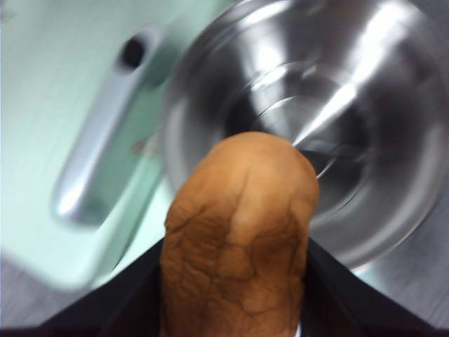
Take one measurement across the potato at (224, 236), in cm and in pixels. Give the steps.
Real size ≈ 4.1 cm
Edges: (166, 227), (306, 249)
Size in pixels = √((306 − 166)² + (249 − 227)²) = 142 px
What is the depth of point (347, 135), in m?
0.210
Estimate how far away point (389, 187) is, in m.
0.180
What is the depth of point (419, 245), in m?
0.285
